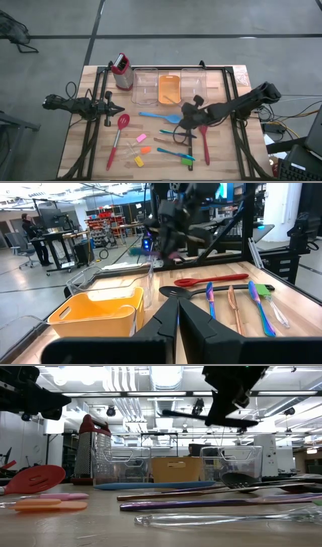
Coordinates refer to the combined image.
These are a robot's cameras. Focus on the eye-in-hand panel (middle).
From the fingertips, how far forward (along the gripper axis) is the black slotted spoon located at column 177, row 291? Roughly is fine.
38 centimetres
